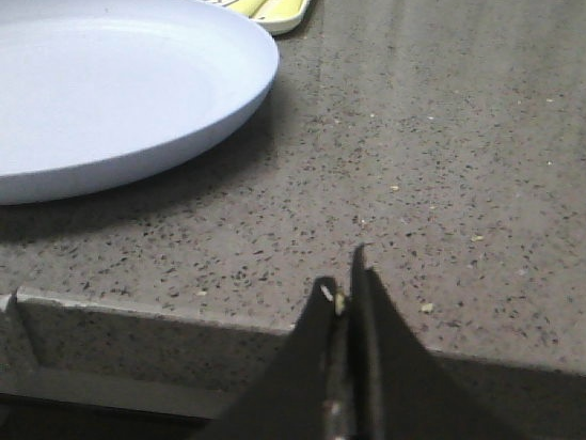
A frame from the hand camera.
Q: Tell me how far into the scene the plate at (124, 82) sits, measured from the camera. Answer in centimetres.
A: ~30.7 centimeters.
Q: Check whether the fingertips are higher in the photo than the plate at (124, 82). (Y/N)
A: N.
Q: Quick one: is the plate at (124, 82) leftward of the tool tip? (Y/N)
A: Y.
